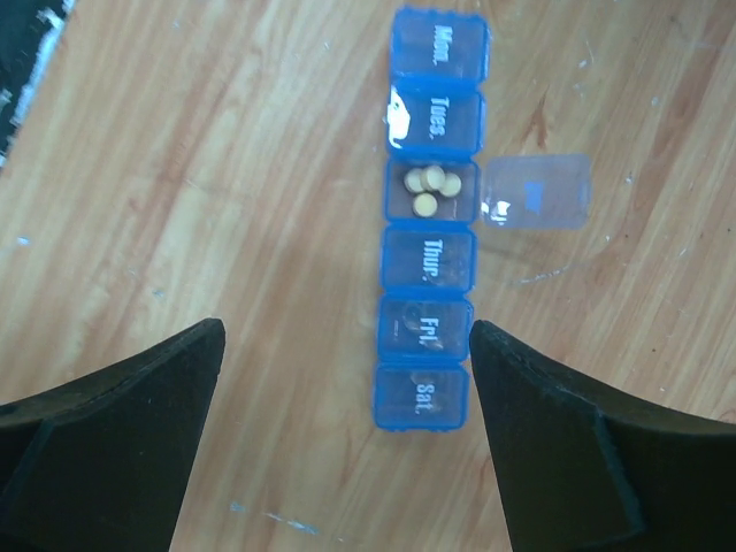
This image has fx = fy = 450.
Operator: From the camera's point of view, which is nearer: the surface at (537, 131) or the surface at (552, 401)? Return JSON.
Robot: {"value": "surface at (552, 401)"}
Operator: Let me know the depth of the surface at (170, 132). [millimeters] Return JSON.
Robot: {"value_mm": 190}
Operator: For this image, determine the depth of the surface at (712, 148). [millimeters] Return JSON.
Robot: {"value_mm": 217}
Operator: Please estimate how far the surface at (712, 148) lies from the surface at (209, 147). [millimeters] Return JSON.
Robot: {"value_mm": 239}
